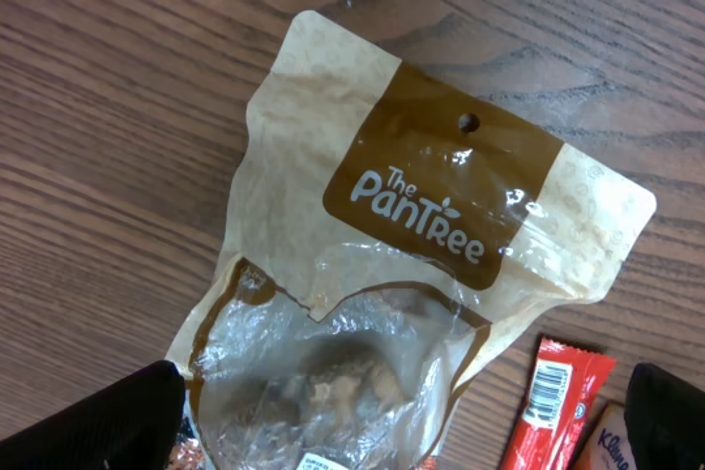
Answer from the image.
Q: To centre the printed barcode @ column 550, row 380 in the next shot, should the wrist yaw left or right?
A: right
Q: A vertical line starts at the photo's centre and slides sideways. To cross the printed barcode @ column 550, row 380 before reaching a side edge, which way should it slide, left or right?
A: right
